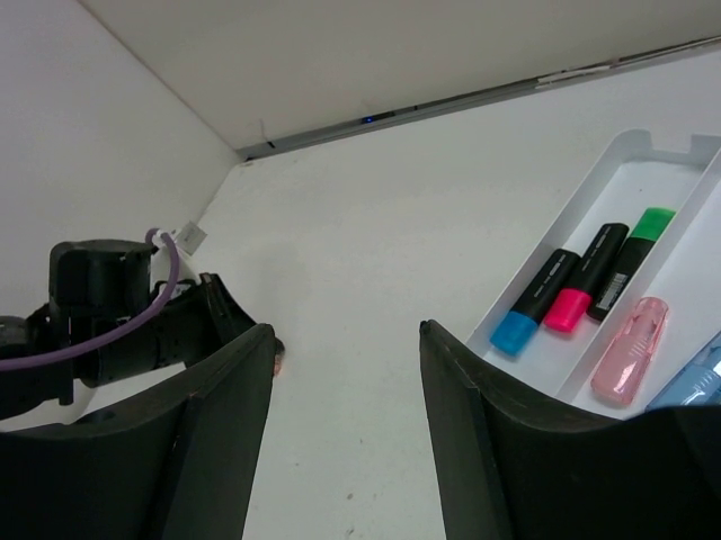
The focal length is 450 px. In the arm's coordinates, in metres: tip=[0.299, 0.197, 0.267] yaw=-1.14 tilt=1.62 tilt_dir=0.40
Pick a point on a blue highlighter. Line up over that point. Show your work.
Blue highlighter: at (516, 329)
Going straight down, the gripper lands at: (544, 509)
Offset right in the image ≈ 0.019 m, ignoring height (the point only appears left of the landing spot because of the viewpoint)
Offset up in the image ≈ 0.128 m
Image right, in the arm's axes = (cos(yaw), sin(yaw)) = (cos(-1.14), sin(-1.14)) = (0.418, -0.909)
Image up, in the arm's axes = (-sin(yaw), cos(yaw)) = (0.909, 0.418)
Move = offset right × image right + offset up × image up = 0.019 × (0.418, -0.909) + 0.128 × (0.909, 0.418) = (0.124, 0.036) m
New position = tip + move = (0.299, 0.197) + (0.124, 0.036) = (0.423, 0.233) m
Length of the move = √(0.124² + 0.036²) = 0.129 m
Lined up to begin with (within 0.02 m)? 0.129 ≥ 0.02, so no
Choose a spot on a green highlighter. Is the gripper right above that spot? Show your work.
Green highlighter: at (655, 219)
Going straight down, the gripper lands at: (544, 509)
Offset right in the image ≈ 0.147 m
Offset up in the image ≈ 0.182 m
Image right, in the arm's axes = (cos(yaw), sin(yaw)) = (cos(-1.14), sin(-1.14)) = (0.418, -0.909)
Image up, in the arm's axes = (-sin(yaw), cos(yaw)) = (0.909, 0.418)
Move = offset right × image right + offset up × image up = 0.147 × (0.418, -0.909) + 0.182 × (0.909, 0.418) = (0.227, -0.058) m
New position = tip + move = (0.299, 0.197) + (0.227, -0.058) = (0.526, 0.139) m
Length of the move = √(0.227² + (-0.058)²) = 0.234 m
Lined up (within 0.02 m)? 0.234 ≥ 0.02, so no
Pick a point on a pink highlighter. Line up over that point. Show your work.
Pink highlighter: at (626, 357)
Going straight down, the gripper lands at: (544, 509)
Offset right in the image ≈ 0.085 m
Offset up in the image ≈ 0.081 m
Image right, in the arm's axes = (cos(yaw), sin(yaw)) = (cos(-1.14), sin(-1.14)) = (0.418, -0.909)
Image up, in the arm's axes = (-sin(yaw), cos(yaw)) = (0.909, 0.418)
Move = offset right × image right + offset up × image up = 0.085 × (0.418, -0.909) + 0.081 × (0.909, 0.418) = (0.109, -0.043) m
New position = tip + move = (0.299, 0.197) + (0.109, -0.043) = (0.408, 0.154) m
Length of the move = √(0.109² + (-0.043)²) = 0.117 m
Lined up to begin with (within 0.02 m)? 0.117 ≥ 0.02, so no
